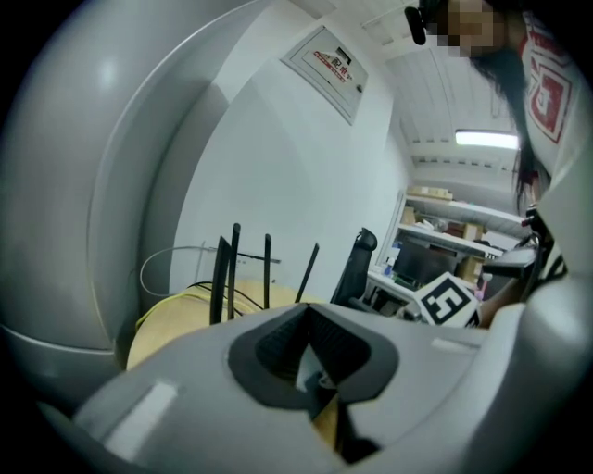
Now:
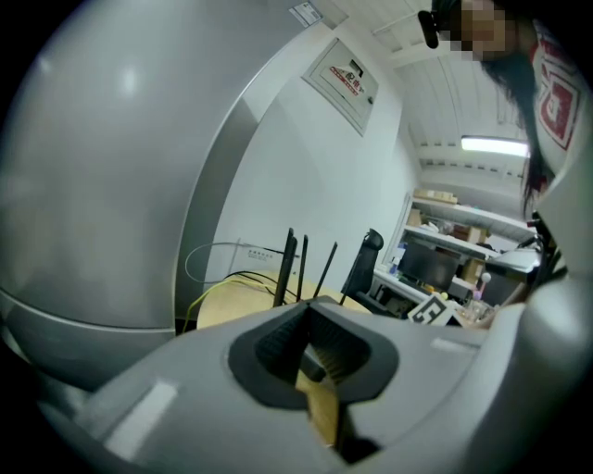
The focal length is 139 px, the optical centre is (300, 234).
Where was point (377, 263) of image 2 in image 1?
[371, 264]
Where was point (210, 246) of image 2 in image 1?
[171, 251]
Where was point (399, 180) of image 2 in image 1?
[392, 178]
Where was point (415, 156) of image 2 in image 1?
[407, 153]
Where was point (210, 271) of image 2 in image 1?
[173, 282]
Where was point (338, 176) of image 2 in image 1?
[324, 167]
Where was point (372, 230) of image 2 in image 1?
[364, 230]
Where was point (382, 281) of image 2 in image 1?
[376, 284]
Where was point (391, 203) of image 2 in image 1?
[384, 201]
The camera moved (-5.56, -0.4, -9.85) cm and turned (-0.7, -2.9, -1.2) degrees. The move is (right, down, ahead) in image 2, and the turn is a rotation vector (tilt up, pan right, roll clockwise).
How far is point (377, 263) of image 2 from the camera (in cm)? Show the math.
Match in image 1: (371, 264)
Lens distortion: too large to triangulate
Depth ≈ 170.1 cm
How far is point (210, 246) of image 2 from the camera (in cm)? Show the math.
Match in image 1: (171, 251)
Lens distortion: too large to triangulate
Depth ≈ 46.9 cm
